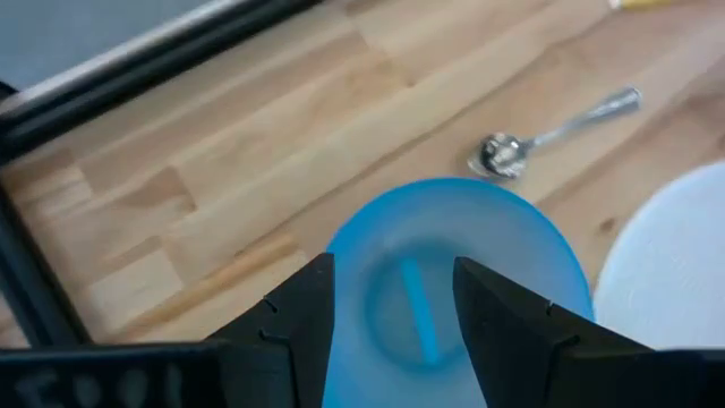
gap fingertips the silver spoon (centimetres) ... 21
